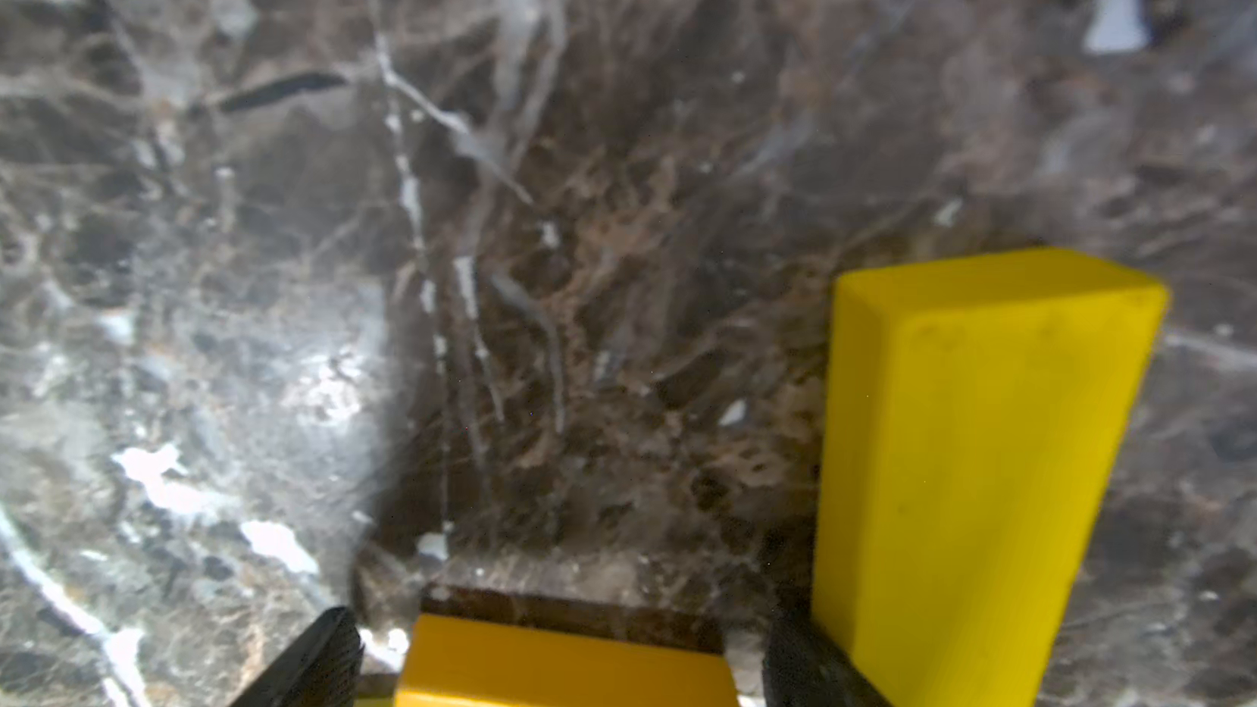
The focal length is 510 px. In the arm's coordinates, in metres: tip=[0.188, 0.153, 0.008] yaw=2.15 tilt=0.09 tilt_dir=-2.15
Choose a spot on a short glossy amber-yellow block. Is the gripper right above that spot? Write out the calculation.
Short glossy amber-yellow block: pixel (568, 704)
Spot straight below the gripper: (560, 625)
Offset right in the image: about 0.001 m
Offset up in the image: about -0.002 m
Image right, in the arm's axes = (cos(yaw), sin(yaw)) = (cos(2.15), sin(2.15)) = (-0.547, 0.837)
Image up, in the arm's axes = (-sin(yaw), cos(yaw)) = (-0.837, -0.547)
Move = offset right * image right + offset up * image up = 0.001 * (-0.547, 0.837) + (-0.002) * (-0.837, -0.547) = (0.001, 0.002) m
Target = tip + move = (0.188, 0.153) + (0.001, 0.002) = (0.189, 0.155) m
Distance to move = sqrt(0.001^2 + 0.002^2) = 0.002 m
Lined up (within 0.02 m)? 0.002 < 0.02, so yes
